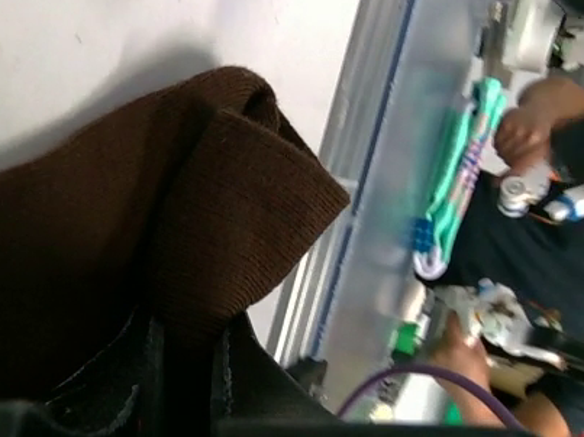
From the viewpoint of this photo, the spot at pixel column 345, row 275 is 14.4 inches away.
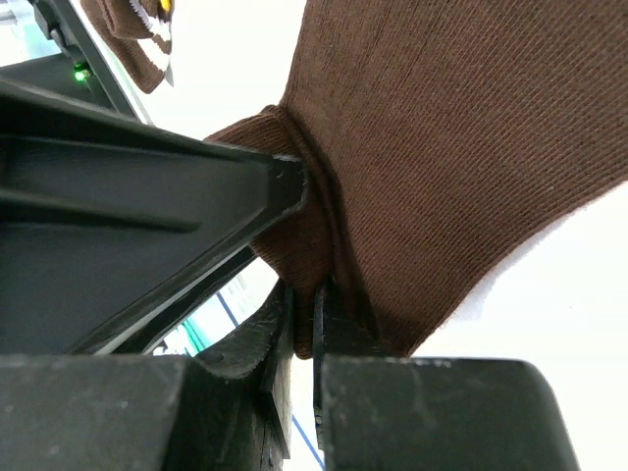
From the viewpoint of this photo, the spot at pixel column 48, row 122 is 3.4 inches away.
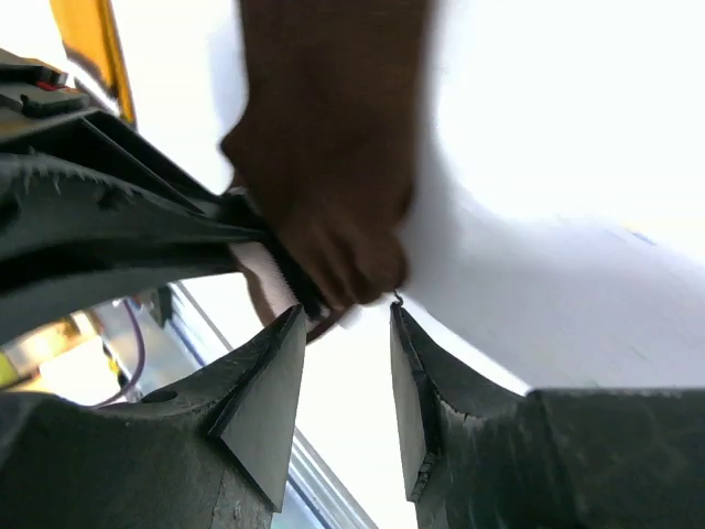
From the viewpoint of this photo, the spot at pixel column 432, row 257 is 5.6 inches away.
